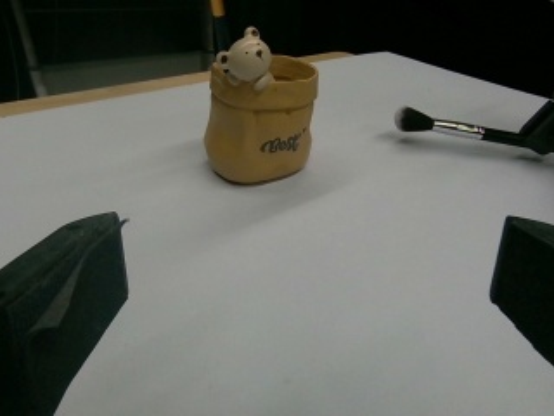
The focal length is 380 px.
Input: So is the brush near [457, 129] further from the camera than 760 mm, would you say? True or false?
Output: False
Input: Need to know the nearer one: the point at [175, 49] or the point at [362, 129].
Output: The point at [362, 129]
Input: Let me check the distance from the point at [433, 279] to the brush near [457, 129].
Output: 184 mm
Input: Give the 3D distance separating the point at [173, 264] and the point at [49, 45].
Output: 1621 mm
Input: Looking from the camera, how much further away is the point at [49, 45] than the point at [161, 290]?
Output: 1241 mm
